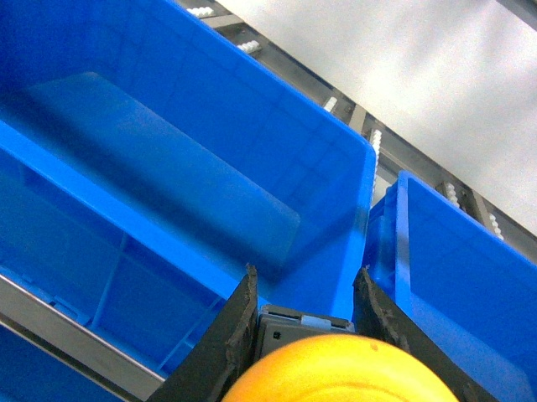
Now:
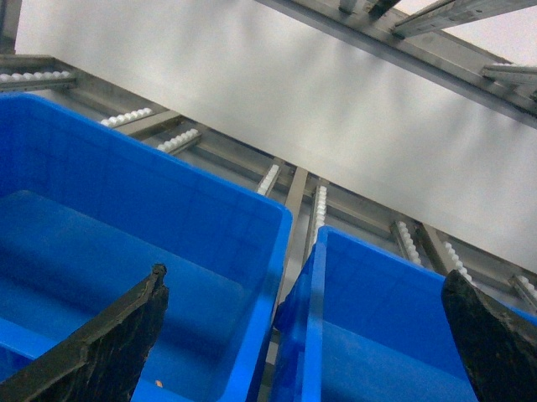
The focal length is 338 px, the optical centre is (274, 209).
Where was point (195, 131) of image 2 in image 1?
[256, 44]
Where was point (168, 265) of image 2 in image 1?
[230, 179]
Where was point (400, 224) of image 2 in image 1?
[449, 185]
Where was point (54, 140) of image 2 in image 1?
[133, 20]
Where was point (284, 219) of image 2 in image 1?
[368, 155]
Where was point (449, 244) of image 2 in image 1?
[493, 217]
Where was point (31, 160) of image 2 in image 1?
[105, 39]
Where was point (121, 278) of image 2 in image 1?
[185, 183]
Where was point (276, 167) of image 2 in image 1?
[334, 99]
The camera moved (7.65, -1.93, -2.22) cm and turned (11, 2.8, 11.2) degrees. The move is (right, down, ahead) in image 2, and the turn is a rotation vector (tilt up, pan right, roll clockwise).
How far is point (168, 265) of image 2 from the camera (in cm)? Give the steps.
Match in image 1: (230, 179)
Lens distortion: small
Corrected for the turn = (230, 179) rotated by (-11, -2.8, -11.2) degrees = (214, 255)
Shift in x = 214 - 168 = 46 px
Pixels from centre = 214 - 274 = -60 px
Depth = (focal length × move right - pixels from centre × move ahead) / shift = (338 × 7.65 - (-60) × (-2.22)) / 46 = (2585.7 - 133.2) / 46 = 2452.5 / 46 = 53.3 cm
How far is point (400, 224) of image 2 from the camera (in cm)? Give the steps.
Match in image 1: (449, 185)
Lens distortion: small
Corrected for the turn = (449, 185) rotated by (-11, -2.8, -11.2) degrees = (426, 218)
Shift in x = 426 - 400 = 26 px
Pixels from centre = 426 - 274 = 152 px
Depth = (focal length × move right - pixels from centre × move ahead) / shift = (338 × 7.65 - 152 × (-2.22)) / 26 = (2585.7 - (-337.44)) / 26 = 2923.14 / 26 = 112.4 cm
